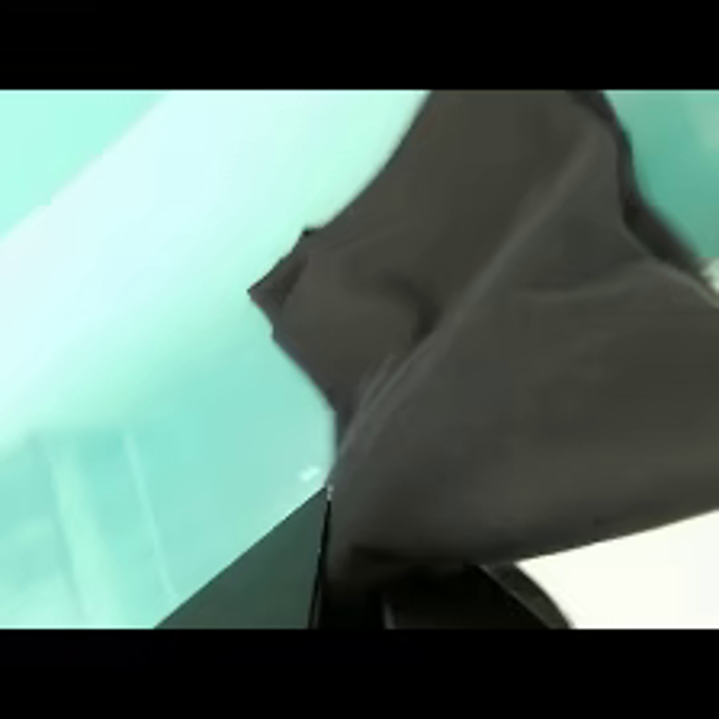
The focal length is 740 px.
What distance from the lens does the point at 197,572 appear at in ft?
1.502
